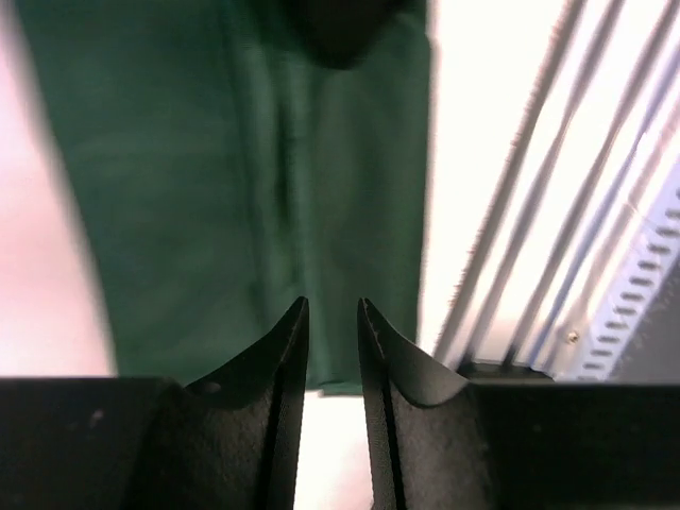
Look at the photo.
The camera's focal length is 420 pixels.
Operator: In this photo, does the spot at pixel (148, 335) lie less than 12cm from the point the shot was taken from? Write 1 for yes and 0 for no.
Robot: 0
